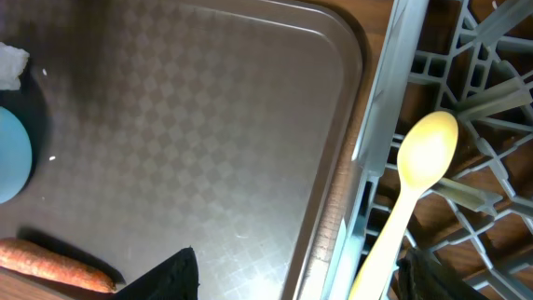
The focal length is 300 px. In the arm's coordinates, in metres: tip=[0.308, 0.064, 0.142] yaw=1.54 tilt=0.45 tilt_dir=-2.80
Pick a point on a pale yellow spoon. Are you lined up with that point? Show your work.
Pale yellow spoon: pixel (427, 149)
Going straight down, the gripper lands at: (328, 205)
Offset right in the image: about 0.064 m
Offset up in the image: about 0.044 m
Image right, in the arm's axes = (cos(yaw), sin(yaw)) = (cos(1.54), sin(1.54)) = (0.031, 1.000)
Image up, in the arm's axes = (-sin(yaw), cos(yaw)) = (-1.000, 0.031)
Move = offset right * image right + offset up * image up = 0.064 * (0.031, 1.000) + 0.044 * (-1.000, 0.031) = (-0.042, 0.065) m
Goal = tip + move = (0.308, 0.064) + (-0.042, 0.065) = (0.266, 0.129) m
Distance to move = sqrt((-0.042)^2 + 0.065^2) = 0.077 m
Lined up (within 0.02 m)? 0.077 >= 0.02, so no
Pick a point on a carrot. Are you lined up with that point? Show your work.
Carrot: pixel (25, 258)
Going straight down, the gripper lands at: (328, 205)
Offset right in the image: about -0.275 m
Offset up in the image: about -0.056 m
Image right, in the arm's axes = (cos(yaw), sin(yaw)) = (cos(1.54), sin(1.54)) = (0.031, 1.000)
Image up, in the arm's axes = (-sin(yaw), cos(yaw)) = (-1.000, 0.031)
Move = offset right * image right + offset up * image up = -0.275 * (0.031, 1.000) + (-0.056) * (-1.000, 0.031) = (0.047, -0.277) m
Goal = tip + move = (0.308, 0.064) + (0.047, -0.277) = (0.355, -0.213) m
Distance to move = sqrt(0.047^2 + (-0.277)^2) = 0.281 m
Lined up (within 0.02 m)? 0.281 >= 0.02, so no
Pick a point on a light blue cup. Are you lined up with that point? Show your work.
Light blue cup: pixel (15, 144)
Going straight down, the gripper lands at: (328, 205)
Offset right in the image: about -0.291 m
Offset up in the image: about 0.049 m
Image right, in the arm's axes = (cos(yaw), sin(yaw)) = (cos(1.54), sin(1.54)) = (0.031, 1.000)
Image up, in the arm's axes = (-sin(yaw), cos(yaw)) = (-1.000, 0.031)
Move = offset right * image right + offset up * image up = -0.291 * (0.031, 1.000) + 0.049 * (-1.000, 0.031) = (-0.058, -0.289) m
Goal = tip + move = (0.308, 0.064) + (-0.058, -0.289) = (0.250, -0.225) m
Distance to move = sqrt((-0.058)^2 + (-0.289)^2) = 0.295 m
Lined up (within 0.02 m)? 0.295 >= 0.02, so no
